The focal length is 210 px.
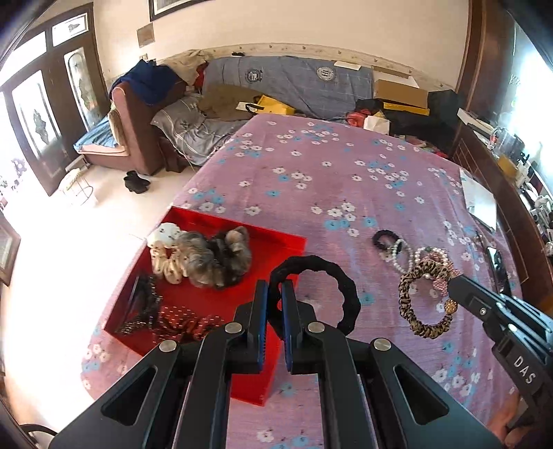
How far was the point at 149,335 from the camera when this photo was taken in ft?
0.76

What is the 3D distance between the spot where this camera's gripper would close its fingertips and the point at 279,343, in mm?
150

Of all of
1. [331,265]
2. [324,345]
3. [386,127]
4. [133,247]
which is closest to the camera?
[324,345]

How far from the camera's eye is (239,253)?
0.887 feet

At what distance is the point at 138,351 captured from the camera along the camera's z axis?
0.660 ft

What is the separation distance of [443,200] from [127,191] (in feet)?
7.12

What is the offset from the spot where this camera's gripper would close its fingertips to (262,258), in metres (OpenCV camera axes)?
(-0.018, 0.006, 0.186)

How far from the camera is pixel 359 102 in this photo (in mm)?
1210

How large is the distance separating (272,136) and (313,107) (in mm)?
1072

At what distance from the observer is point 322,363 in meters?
0.06

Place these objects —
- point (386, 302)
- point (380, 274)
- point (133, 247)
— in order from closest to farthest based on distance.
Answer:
point (386, 302)
point (380, 274)
point (133, 247)

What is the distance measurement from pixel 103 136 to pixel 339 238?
2.54 m

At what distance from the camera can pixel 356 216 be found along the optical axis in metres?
0.38

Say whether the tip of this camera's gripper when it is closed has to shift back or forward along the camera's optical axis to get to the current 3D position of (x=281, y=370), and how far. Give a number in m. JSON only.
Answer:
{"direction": "forward", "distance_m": 0.093}

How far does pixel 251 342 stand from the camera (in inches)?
2.90

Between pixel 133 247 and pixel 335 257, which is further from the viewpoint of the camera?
pixel 133 247

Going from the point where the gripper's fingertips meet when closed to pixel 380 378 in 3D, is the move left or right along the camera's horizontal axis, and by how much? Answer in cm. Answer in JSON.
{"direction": "right", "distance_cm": 3.4}

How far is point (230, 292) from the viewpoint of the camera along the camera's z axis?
28.3 centimetres

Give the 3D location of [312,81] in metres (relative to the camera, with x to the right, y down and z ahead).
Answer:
(0.273, -1.098, 1.268)

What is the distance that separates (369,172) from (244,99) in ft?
4.46

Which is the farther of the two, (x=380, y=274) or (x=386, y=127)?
(x=386, y=127)

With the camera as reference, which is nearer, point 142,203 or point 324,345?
point 324,345

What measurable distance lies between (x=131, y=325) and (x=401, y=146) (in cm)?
78.9

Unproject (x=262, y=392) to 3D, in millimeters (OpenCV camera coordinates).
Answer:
(-15, 196, 201)

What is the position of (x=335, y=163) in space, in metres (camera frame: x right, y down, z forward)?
(0.145, -0.161, 0.481)

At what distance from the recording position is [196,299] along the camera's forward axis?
0.891ft

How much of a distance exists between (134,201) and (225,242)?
5.507 feet
